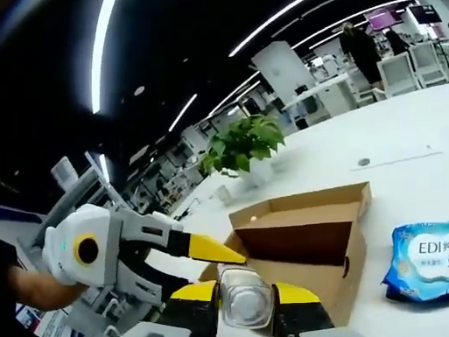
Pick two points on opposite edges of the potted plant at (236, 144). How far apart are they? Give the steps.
Physical size ≈ 24.4 cm
Edge pixels: (212, 139), (272, 153)
Size in pixels = √((272 − 212)² + (153 − 139)²) = 62 px
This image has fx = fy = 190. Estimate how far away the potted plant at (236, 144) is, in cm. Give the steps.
Depth = focal length × physical size / size in pixels = 190 × 24.4 / 62 = 74.8 cm
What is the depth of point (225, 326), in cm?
32.0
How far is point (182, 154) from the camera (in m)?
6.100
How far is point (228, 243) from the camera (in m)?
0.423
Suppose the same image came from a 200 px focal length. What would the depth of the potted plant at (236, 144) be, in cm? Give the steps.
Depth = focal length × physical size / size in pixels = 200 × 24.4 / 62 = 78.7 cm
